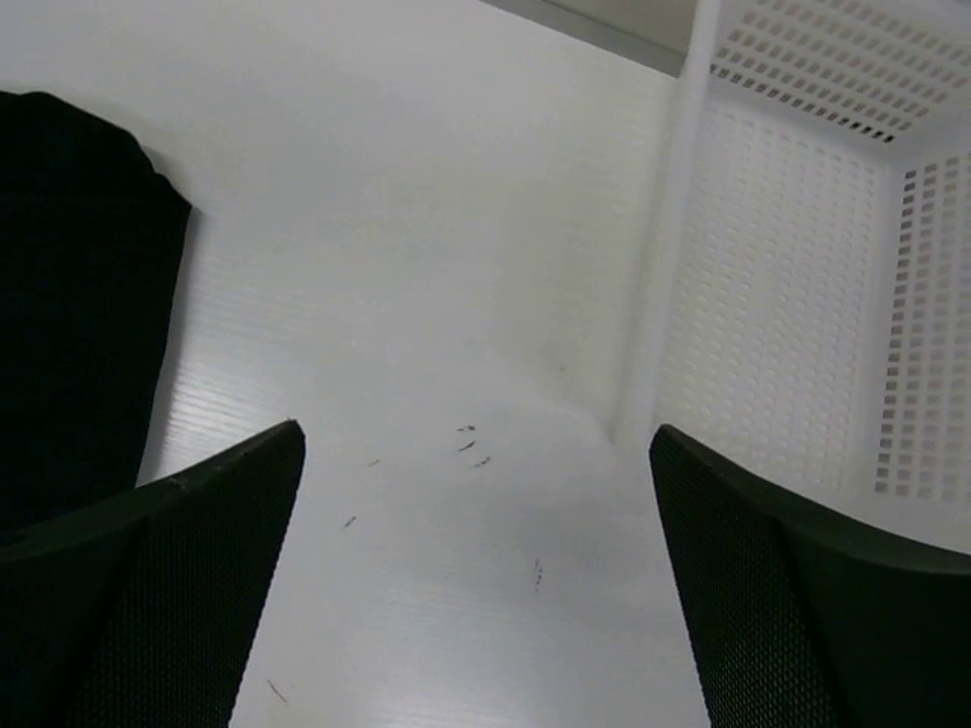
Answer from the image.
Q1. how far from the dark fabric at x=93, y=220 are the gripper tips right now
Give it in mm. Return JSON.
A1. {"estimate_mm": 276}

